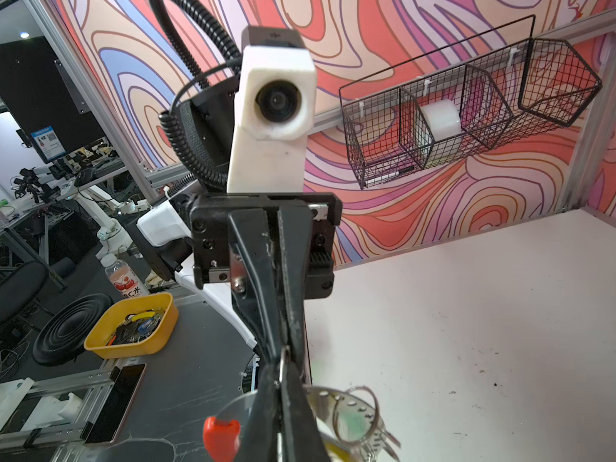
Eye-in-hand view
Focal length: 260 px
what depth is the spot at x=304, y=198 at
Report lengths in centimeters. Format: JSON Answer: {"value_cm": 17.6}
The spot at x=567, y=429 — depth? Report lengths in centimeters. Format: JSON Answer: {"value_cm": 41.7}
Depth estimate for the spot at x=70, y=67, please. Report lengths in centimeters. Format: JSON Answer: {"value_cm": 46.0}
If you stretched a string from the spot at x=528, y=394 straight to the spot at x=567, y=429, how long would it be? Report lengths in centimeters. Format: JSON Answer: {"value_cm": 4.8}
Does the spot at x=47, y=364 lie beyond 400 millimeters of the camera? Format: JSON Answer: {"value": true}
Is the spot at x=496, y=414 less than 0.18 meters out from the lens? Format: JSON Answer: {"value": false}
